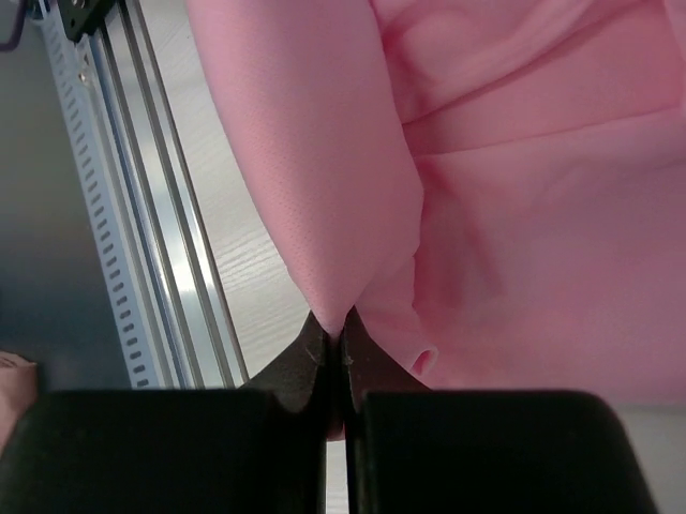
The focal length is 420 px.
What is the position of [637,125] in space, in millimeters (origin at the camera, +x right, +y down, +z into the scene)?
(99, -44, 139)

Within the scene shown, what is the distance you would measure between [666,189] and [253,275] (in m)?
0.198

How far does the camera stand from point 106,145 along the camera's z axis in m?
0.325

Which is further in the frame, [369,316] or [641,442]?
[369,316]

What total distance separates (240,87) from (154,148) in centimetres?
18.6

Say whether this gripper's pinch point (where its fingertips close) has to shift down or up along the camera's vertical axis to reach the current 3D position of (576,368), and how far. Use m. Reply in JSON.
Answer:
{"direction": "down", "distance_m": 0.021}

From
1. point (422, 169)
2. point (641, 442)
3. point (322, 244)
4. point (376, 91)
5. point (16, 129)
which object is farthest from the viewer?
point (16, 129)

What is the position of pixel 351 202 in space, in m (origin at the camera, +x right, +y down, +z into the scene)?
(0.003, -0.019, 0.141)

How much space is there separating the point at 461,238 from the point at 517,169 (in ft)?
0.113

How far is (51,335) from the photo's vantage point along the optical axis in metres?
0.404

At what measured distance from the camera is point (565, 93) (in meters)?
0.150

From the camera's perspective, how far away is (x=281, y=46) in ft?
0.452

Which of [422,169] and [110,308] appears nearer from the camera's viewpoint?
[422,169]

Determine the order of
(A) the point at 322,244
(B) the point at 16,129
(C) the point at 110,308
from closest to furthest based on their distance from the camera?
1. (A) the point at 322,244
2. (C) the point at 110,308
3. (B) the point at 16,129

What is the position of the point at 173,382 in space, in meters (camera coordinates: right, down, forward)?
(-0.118, 0.088, 0.293)

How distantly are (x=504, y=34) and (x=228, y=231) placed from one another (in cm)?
17.9

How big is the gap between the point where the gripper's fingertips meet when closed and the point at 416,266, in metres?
0.056

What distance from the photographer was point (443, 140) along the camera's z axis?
17.8 centimetres

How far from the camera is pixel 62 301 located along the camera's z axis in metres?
0.387

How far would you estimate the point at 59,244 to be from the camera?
38.2 cm

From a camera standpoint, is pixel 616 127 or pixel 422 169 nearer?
pixel 616 127

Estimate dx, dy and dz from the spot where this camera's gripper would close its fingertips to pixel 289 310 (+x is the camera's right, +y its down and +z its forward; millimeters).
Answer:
(-27, 8, 86)

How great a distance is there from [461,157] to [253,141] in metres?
0.086

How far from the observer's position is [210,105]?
0.261 m

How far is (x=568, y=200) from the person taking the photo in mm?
152

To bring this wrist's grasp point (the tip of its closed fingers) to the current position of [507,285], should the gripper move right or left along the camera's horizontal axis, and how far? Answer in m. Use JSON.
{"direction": "right", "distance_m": 0.068}
